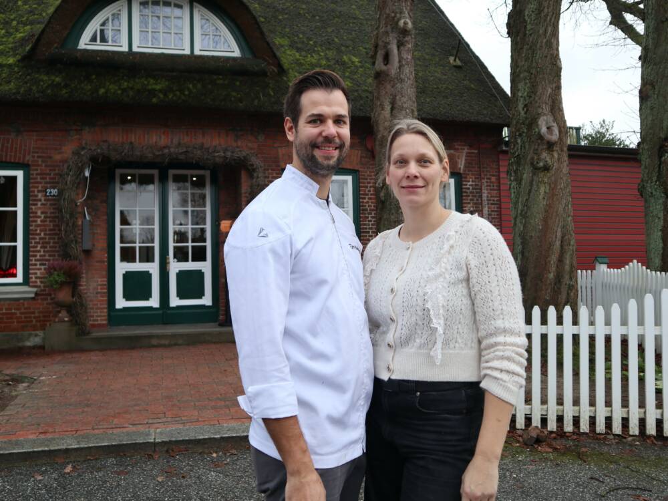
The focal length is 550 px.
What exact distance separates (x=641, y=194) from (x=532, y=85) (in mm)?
3781

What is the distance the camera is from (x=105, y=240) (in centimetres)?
1003

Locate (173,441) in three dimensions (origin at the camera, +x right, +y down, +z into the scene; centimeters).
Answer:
(-131, 155, 444)

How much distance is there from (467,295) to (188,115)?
9141 mm

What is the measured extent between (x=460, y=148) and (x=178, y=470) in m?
9.31

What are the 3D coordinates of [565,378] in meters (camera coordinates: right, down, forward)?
(2.08, 1.15, 4.90)

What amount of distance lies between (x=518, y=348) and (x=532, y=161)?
5.58m

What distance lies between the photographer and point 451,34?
46.9 feet

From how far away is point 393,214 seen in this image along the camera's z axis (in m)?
5.96

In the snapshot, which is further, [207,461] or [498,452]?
[207,461]

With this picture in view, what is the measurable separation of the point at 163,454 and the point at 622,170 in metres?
13.4

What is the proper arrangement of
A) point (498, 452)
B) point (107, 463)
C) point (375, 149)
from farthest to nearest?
1. point (375, 149)
2. point (107, 463)
3. point (498, 452)

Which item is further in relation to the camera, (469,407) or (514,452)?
(514,452)

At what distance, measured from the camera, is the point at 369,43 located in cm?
1240

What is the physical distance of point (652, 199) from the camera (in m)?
8.95

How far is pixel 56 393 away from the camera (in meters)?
6.26

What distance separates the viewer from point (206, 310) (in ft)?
34.7

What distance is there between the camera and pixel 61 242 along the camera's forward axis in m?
9.38

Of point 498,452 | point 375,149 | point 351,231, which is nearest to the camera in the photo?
point 498,452

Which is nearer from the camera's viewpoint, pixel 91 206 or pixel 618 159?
pixel 91 206

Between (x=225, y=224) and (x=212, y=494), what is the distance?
6.88 metres

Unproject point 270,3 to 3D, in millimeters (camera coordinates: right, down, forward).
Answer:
(-1491, -5786, 12766)

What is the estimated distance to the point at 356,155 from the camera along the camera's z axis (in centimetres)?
1092
